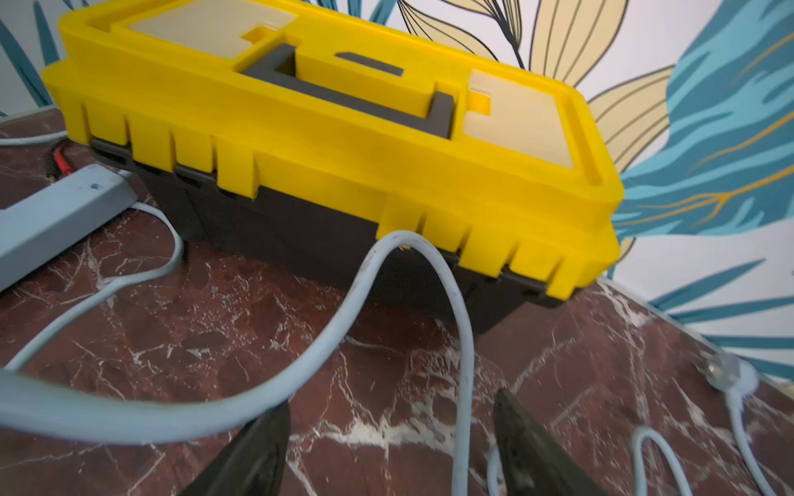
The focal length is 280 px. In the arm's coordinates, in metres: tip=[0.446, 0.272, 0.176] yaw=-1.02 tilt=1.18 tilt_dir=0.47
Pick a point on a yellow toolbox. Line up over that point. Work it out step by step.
Yellow toolbox: pixel (252, 98)
Going straight down, the gripper lands at: (349, 456)
Offset right in the image: about -0.082 m
Offset up in the image: about 0.128 m
Image right, in the arm's axes = (cos(yaw), sin(yaw)) = (cos(-1.02), sin(-1.02)) = (0.523, -0.852)
Image up, in the arm's axes = (-sin(yaw), cos(yaw)) = (0.852, 0.523)
Move = offset right * image right + offset up * image up = -0.082 * (0.523, -0.852) + 0.128 * (0.852, 0.523) = (0.066, 0.137) m
Goal = tip + move = (0.446, 0.272) + (0.066, 0.137) = (0.512, 0.409) m
Distance to move = sqrt(0.066^2 + 0.137^2) = 0.152 m
Lined up before moving (within 0.02 m)? 0.152 >= 0.02, so no
